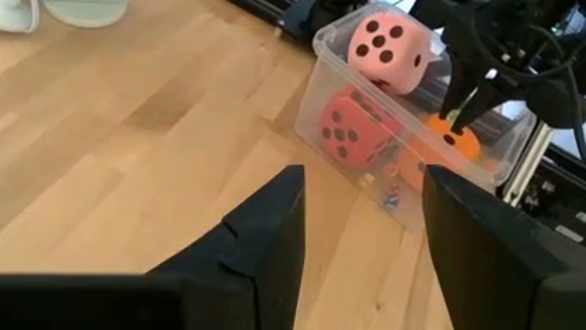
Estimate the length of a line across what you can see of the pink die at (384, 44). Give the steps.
True size ≈ 10.1 cm
Opposite edges: (356, 28), (426, 70)
Apparent size = √((426 − 356)² + (70 − 28)²) = 82 px
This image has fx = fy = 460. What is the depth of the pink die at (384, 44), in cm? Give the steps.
Depth = focal length × true size ÷ apparent size = 460 × 10.1 ÷ 82 = 56.7 cm
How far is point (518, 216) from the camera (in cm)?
7.7
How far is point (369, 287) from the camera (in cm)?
49.8
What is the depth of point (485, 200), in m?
0.09
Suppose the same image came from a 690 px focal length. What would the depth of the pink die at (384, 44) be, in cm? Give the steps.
Depth = focal length × true size ÷ apparent size = 690 × 10.1 ÷ 82 = 85.0 cm
